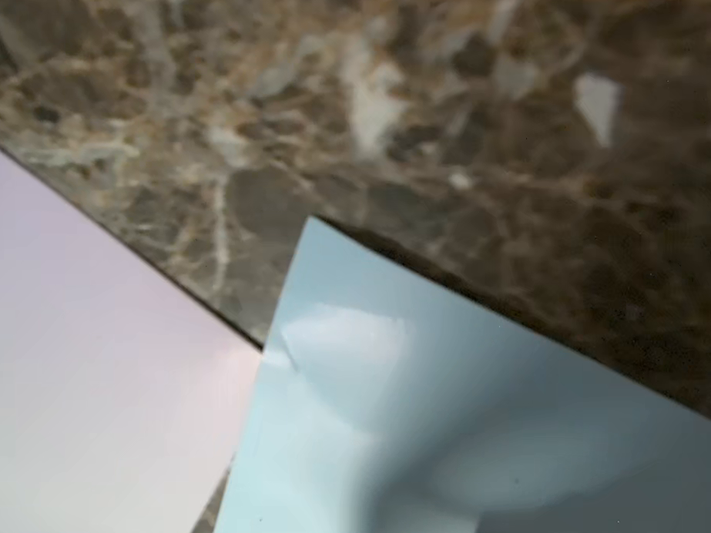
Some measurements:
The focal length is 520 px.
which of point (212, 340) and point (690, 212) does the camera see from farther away That's point (212, 340).
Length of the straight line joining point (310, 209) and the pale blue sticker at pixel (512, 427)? ~1.8 inches
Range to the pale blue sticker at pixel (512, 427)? It's 3.3 inches away.
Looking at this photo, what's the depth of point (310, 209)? The camera is 3.3 inches from point (310, 209).
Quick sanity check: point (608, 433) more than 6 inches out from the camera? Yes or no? no
